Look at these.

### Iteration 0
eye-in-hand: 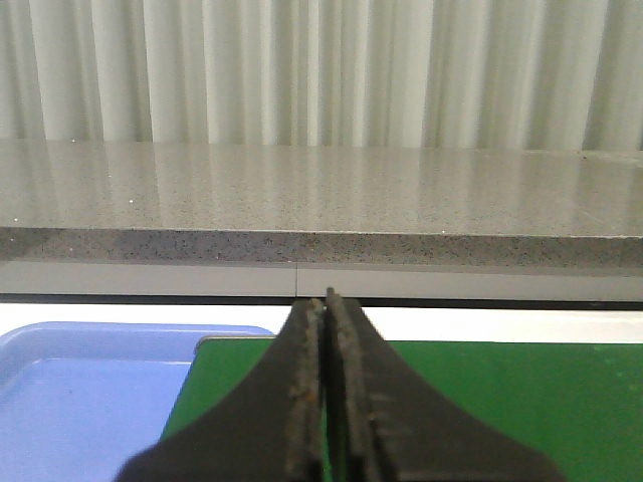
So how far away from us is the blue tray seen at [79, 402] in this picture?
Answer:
416 millimetres

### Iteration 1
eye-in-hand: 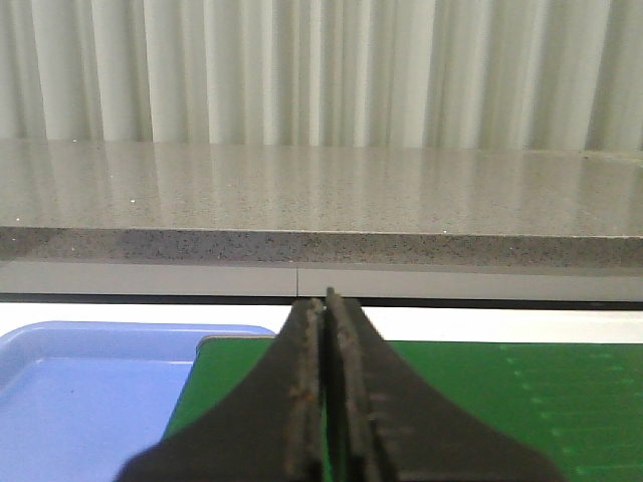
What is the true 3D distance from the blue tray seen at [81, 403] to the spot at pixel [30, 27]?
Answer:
894 millimetres
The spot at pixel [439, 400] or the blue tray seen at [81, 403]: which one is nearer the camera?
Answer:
the spot at pixel [439, 400]
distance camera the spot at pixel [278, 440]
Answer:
63 millimetres

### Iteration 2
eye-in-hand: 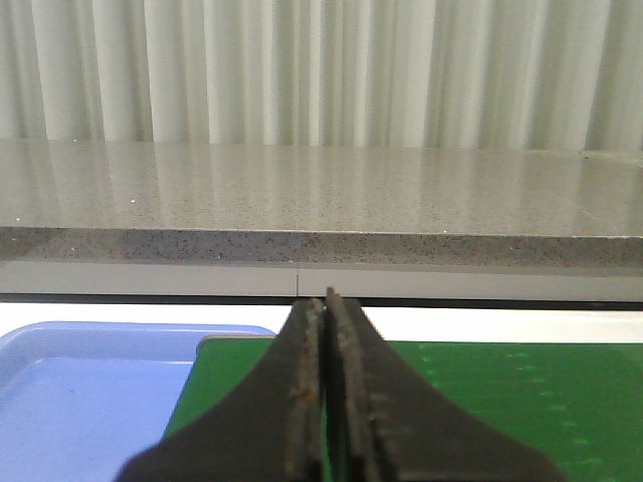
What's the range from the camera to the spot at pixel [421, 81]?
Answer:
1020 millimetres
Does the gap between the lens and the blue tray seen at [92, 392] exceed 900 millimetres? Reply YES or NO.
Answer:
NO
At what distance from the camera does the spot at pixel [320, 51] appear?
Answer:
1021 millimetres

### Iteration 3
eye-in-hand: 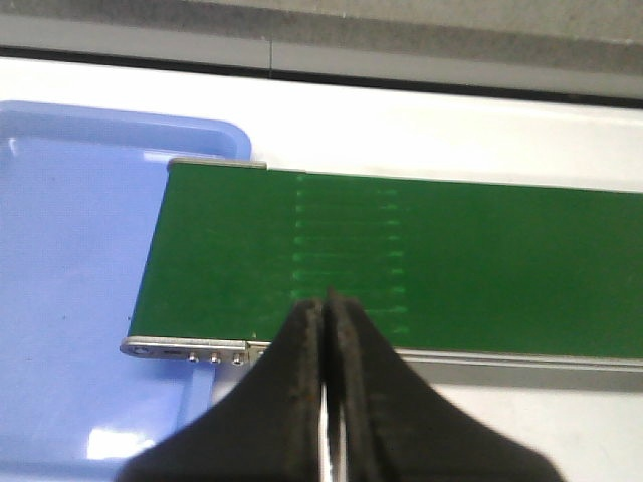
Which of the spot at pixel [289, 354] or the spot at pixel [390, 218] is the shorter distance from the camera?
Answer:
the spot at pixel [289, 354]
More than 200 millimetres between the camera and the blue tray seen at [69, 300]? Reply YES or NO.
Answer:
YES
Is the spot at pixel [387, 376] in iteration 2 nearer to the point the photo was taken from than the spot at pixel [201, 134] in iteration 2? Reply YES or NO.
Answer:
YES
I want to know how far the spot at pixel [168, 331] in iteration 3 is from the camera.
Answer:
320 millimetres
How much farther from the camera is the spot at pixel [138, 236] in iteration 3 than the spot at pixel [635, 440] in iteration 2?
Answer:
135 millimetres
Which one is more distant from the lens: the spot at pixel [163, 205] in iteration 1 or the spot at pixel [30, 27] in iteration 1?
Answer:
the spot at pixel [30, 27] in iteration 1
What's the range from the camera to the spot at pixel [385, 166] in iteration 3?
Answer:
508 millimetres
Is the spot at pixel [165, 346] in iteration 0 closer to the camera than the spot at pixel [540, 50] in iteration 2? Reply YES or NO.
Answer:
YES
